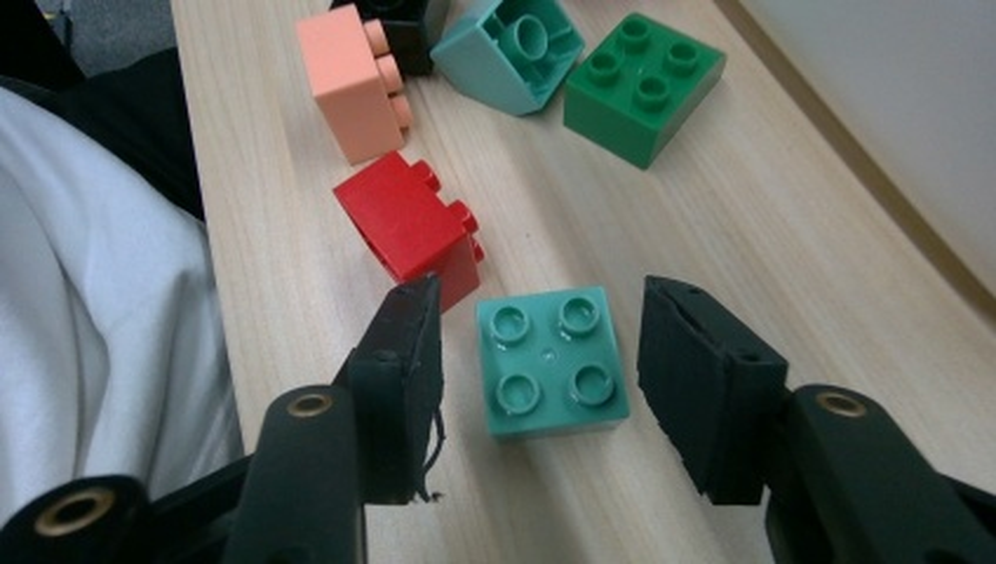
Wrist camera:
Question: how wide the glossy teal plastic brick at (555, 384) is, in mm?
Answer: about 30 mm

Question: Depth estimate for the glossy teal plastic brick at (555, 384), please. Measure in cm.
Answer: about 11.4 cm

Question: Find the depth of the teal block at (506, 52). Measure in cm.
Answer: about 15.8 cm

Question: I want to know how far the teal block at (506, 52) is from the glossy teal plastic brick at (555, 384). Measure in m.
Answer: about 0.105 m

